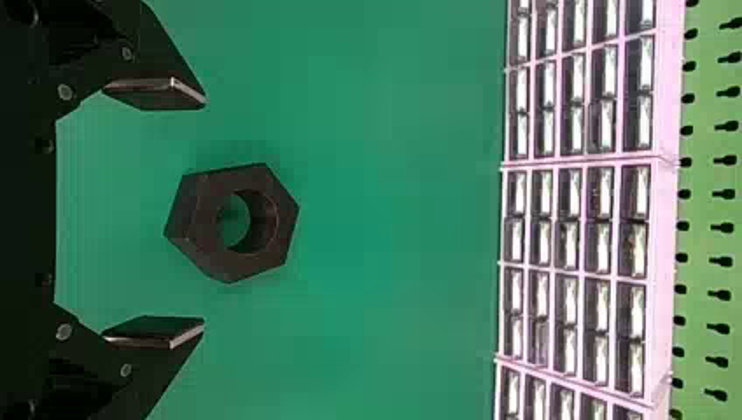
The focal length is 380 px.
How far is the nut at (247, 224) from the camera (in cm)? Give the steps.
Real size ≈ 9.2 cm
Edges: (173, 205), (292, 236)
Size in pixels = sqrt((292 - 173)^2 + (236 - 205)^2) = 123 px
Distance = focal length * real size / size in pixels = 380 * 9.2 / 123 = 28.4 cm
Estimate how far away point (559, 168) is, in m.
0.574
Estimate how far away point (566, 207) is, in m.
0.568
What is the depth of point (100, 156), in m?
0.265
